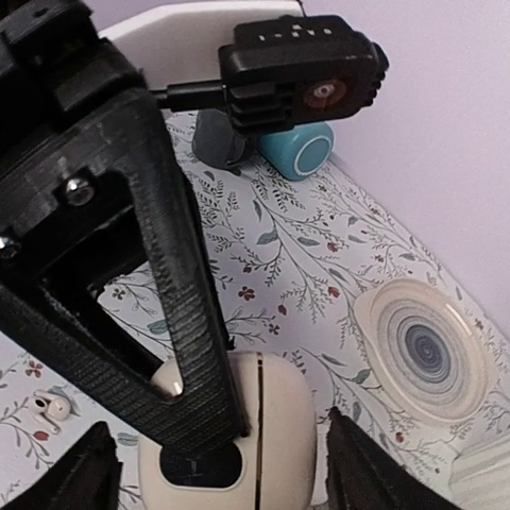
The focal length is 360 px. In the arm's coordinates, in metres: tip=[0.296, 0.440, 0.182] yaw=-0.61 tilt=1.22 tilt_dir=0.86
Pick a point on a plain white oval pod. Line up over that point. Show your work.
Plain white oval pod: pixel (277, 452)
Where the gripper would land: (221, 437)
Gap right in the image ~ 0.006 m
Gap up in the image ~ -0.009 m
Image right, in the arm's axes = (cos(yaw), sin(yaw)) = (cos(-0.61), sin(-0.61)) = (0.820, -0.573)
Image up, in the arm's axes = (-sin(yaw), cos(yaw)) = (0.573, 0.820)
Move = gap right * image right + gap up * image up = 0.006 * (0.820, -0.573) + (-0.009) * (0.573, 0.820) = (0.000, -0.011) m
Goal = tip + move = (0.296, 0.440) + (0.000, -0.011) = (0.296, 0.429) m
Distance to move = sqrt(0.000**2 + (-0.011)**2) = 0.011 m
Already lined up (within 0.02 m)? 0.011 < 0.02, so yes
